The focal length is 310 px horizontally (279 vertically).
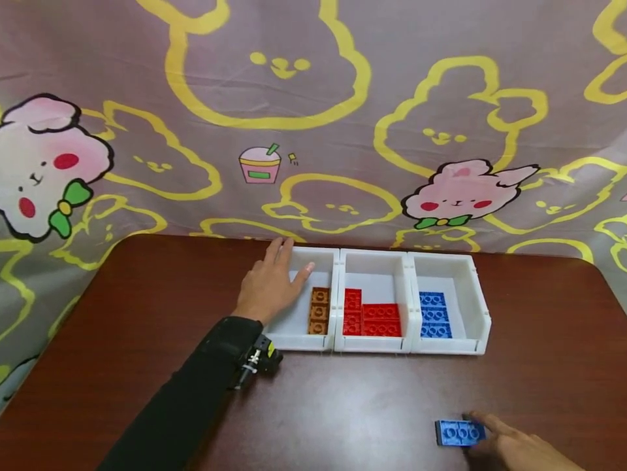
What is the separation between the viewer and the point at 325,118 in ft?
1.228

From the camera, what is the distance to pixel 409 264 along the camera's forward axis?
526 mm

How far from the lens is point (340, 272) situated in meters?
0.521

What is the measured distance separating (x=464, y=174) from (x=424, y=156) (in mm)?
72

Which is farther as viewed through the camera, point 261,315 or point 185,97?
point 261,315

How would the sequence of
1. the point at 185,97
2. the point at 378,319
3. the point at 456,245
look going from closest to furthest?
the point at 185,97 → the point at 378,319 → the point at 456,245

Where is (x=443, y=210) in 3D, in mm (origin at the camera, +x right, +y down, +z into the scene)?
(222, -48, 506)

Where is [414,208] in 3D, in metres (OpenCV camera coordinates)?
(0.172, -0.050, 0.512)

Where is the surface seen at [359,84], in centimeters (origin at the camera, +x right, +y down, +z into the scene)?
(5.0, -17.7, 32.8)

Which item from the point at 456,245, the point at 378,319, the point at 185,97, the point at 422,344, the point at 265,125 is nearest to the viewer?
the point at 185,97

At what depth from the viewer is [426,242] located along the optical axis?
62.7cm

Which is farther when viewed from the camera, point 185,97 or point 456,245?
point 456,245

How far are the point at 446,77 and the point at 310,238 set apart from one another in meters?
0.408

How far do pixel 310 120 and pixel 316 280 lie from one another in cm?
32.4

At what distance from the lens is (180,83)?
34.4 cm

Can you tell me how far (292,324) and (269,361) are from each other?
9.8cm

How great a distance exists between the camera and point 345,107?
0.354m

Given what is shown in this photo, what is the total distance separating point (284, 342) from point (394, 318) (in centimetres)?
18.9

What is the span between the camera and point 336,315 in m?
0.471

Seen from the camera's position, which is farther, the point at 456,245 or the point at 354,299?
the point at 456,245

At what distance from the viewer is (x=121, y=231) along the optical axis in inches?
25.82

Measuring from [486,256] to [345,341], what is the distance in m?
0.392

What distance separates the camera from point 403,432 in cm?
42.5
